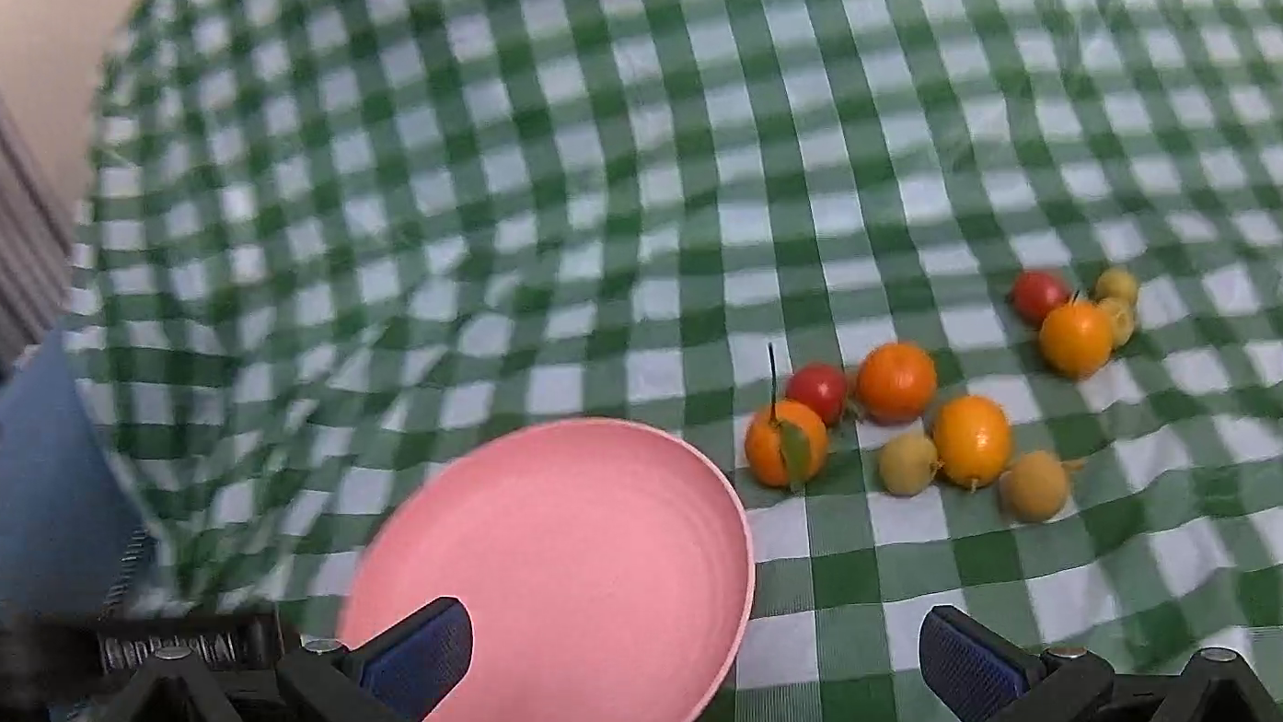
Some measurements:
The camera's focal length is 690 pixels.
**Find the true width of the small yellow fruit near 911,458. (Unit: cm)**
2.9 centimeters

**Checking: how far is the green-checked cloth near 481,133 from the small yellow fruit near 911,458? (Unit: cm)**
42.2 centimeters

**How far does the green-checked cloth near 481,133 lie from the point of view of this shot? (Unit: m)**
0.500 meters

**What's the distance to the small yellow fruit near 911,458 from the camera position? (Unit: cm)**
31.1 centimeters

